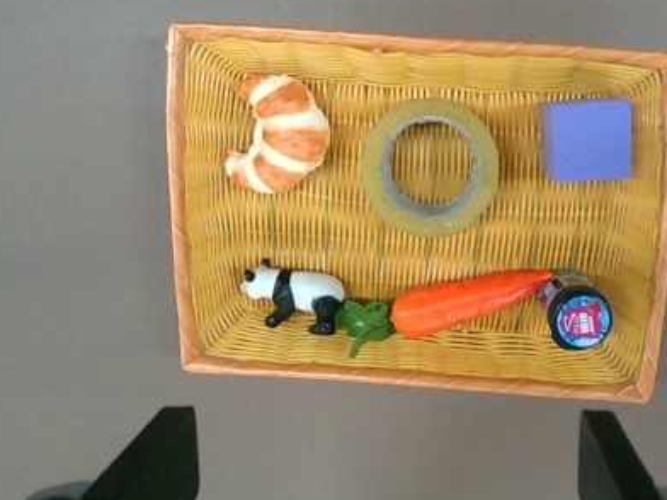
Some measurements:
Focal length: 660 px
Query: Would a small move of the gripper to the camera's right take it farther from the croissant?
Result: yes
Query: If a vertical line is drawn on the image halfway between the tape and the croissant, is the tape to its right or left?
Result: right
